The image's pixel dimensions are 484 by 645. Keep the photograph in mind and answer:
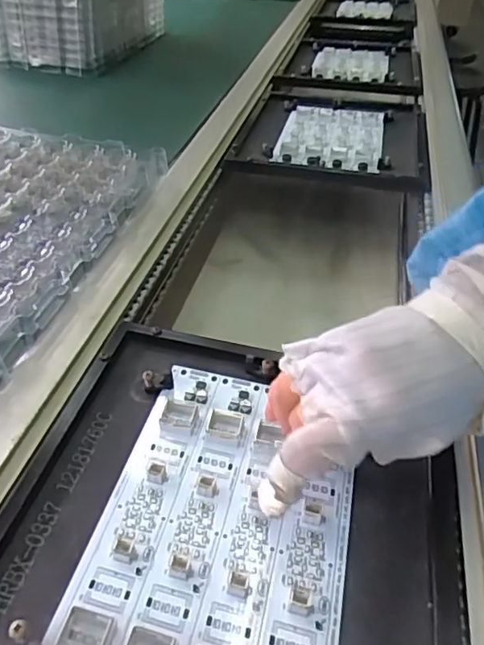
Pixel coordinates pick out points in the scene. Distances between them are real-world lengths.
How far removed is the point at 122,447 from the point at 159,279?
18.9 cm

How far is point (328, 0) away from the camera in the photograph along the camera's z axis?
1464mm

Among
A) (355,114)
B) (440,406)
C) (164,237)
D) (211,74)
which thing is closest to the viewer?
(440,406)

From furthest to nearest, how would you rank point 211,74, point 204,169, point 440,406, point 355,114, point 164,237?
point 211,74
point 355,114
point 204,169
point 164,237
point 440,406

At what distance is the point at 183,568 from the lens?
11.04 inches

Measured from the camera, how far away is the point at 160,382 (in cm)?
36.5

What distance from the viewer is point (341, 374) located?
26.9 cm

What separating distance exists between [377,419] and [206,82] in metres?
0.974

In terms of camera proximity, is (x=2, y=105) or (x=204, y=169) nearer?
(x=204, y=169)

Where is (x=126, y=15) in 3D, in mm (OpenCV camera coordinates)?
(-200, -529, 912)

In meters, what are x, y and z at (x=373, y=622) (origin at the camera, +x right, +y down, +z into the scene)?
(0.062, 0.142, 0.270)

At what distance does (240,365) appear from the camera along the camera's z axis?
15.19 inches

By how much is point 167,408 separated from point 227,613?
5.00 inches

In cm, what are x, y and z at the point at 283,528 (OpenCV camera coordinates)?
(2.2, 11.0, 29.9)

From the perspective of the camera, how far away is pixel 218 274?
67.2 cm

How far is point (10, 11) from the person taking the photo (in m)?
0.800

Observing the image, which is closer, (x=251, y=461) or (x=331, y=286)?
(x=251, y=461)

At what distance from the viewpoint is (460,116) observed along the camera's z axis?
1.973m

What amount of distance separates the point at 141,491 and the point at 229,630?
8.6cm

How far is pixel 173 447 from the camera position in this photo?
1.097 feet

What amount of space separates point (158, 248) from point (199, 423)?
7.94 inches

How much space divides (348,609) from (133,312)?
10.28 inches
